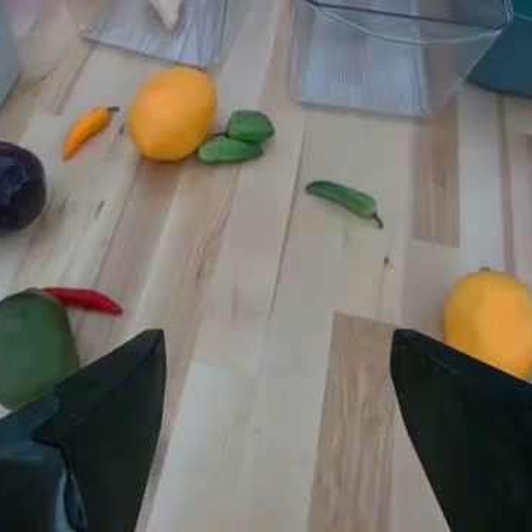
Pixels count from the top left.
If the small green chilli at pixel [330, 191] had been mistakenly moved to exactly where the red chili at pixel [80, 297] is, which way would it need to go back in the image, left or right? right
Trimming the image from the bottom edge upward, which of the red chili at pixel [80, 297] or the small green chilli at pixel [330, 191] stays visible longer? the small green chilli
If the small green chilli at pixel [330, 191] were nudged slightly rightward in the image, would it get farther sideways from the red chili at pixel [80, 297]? yes
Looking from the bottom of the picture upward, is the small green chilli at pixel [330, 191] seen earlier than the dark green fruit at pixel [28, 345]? no
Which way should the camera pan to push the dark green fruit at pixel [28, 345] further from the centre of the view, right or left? right
